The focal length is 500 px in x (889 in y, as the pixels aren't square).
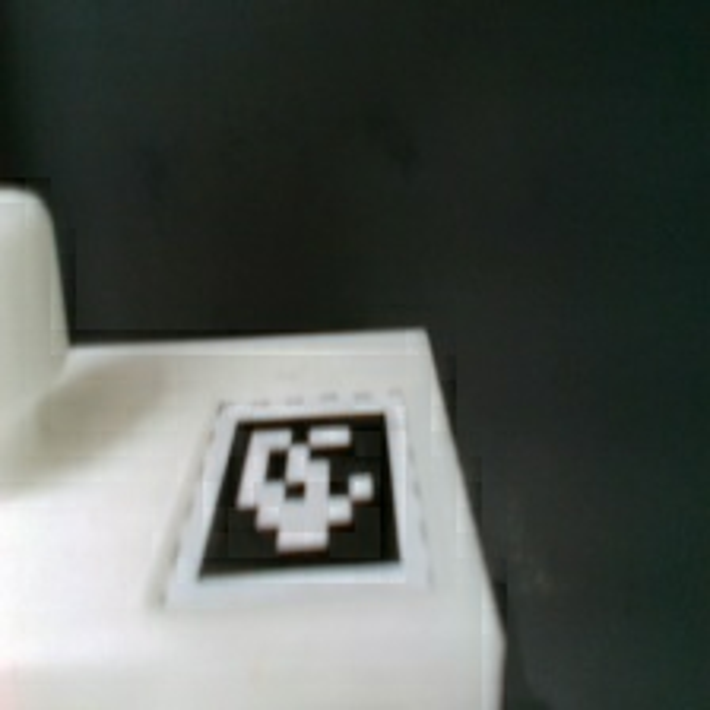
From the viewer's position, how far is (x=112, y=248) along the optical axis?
0.139 m

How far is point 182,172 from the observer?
135mm

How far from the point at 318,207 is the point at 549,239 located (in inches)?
2.51

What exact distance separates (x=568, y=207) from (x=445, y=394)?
0.145 feet

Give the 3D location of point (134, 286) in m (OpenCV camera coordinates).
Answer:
(-0.063, -0.010, 0.141)

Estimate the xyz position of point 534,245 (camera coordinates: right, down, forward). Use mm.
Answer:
(48, -16, 138)

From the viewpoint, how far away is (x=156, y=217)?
0.137 meters

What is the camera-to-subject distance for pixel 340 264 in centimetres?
13.9

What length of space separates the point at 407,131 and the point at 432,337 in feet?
0.109

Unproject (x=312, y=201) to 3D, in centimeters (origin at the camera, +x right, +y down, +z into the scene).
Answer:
(-1.3, -2.3, 13.6)

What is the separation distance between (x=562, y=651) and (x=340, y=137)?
114 mm

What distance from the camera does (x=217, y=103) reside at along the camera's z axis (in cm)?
13.2

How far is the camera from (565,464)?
0.491 feet

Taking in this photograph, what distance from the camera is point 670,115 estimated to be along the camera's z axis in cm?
13.2

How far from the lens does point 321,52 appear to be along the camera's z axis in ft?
0.427

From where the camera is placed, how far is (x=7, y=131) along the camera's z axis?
5.26 inches

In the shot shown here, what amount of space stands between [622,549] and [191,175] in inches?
5.56

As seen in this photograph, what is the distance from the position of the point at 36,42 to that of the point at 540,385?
0.479 feet
